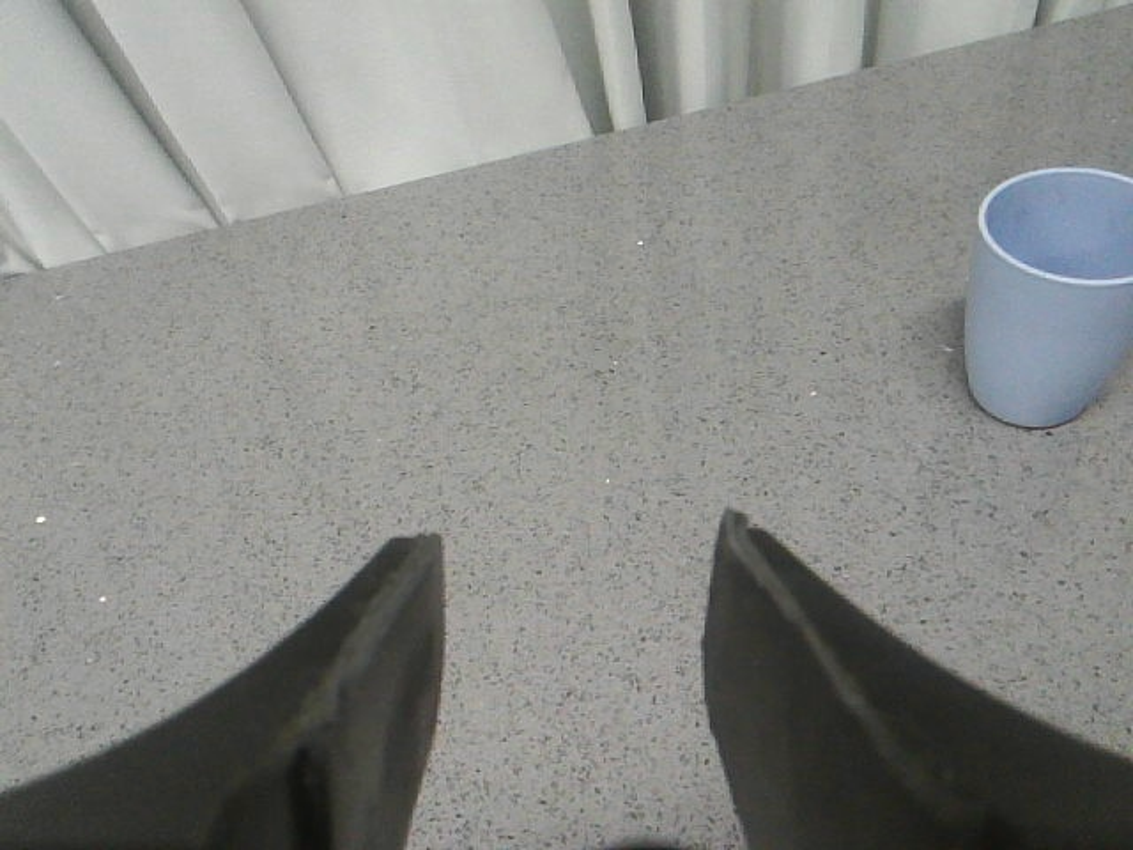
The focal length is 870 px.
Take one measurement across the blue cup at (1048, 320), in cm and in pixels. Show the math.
True span: about 12.0 cm
Edge pixels: (1048, 169), (1048, 427)
Span in the image = 427 - 169 = 258 px
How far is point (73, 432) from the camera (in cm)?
53.2
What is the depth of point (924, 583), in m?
0.379
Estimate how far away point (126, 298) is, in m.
0.618
